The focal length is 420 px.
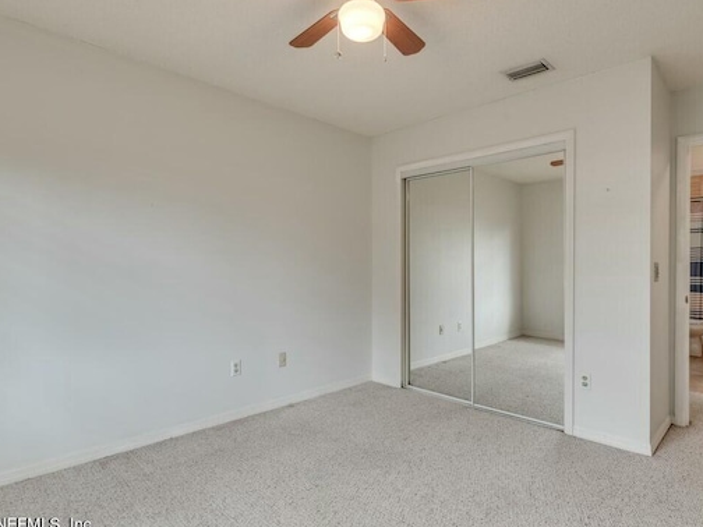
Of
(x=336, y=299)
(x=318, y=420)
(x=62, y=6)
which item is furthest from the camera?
(x=336, y=299)

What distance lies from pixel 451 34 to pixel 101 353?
2.89 metres

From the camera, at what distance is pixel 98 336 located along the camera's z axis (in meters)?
2.79

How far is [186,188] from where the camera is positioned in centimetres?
314

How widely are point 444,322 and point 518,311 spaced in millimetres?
723

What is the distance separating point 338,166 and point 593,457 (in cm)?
314

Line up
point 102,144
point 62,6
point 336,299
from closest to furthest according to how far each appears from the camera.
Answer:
point 62,6
point 102,144
point 336,299

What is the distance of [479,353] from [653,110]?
2253mm

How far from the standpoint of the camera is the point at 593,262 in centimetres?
282

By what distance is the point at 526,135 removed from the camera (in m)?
3.15

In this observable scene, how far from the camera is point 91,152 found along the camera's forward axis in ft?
9.06

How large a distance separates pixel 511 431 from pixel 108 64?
370 cm

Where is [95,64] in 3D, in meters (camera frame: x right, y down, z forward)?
(-1.60, -1.26, 2.76)

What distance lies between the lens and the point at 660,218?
9.01 ft

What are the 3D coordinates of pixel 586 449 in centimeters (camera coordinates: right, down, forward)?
(155, 122, 269)

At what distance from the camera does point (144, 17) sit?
238 centimetres

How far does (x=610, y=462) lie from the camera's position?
251 cm

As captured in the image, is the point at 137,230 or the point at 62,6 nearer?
the point at 62,6

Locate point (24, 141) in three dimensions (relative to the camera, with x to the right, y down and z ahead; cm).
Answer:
(-185, -70, 255)

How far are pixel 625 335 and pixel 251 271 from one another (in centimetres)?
277

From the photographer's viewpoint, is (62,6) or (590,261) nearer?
(62,6)

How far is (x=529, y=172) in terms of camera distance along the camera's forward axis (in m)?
3.31

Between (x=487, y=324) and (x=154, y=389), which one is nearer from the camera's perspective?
(x=154, y=389)
